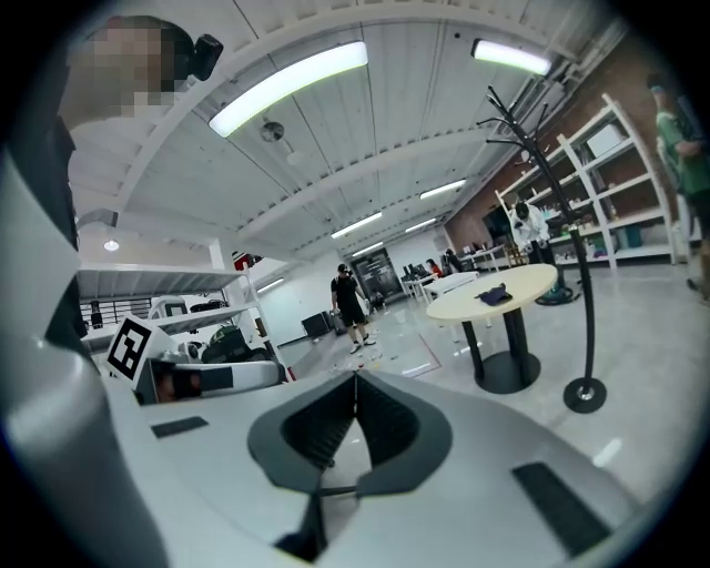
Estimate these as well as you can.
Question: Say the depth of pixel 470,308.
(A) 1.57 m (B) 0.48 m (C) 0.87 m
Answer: C

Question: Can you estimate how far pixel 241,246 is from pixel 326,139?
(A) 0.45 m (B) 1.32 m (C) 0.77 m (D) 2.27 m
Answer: D

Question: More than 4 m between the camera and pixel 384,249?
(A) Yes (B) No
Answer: A

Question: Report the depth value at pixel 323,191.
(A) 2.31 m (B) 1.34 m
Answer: A

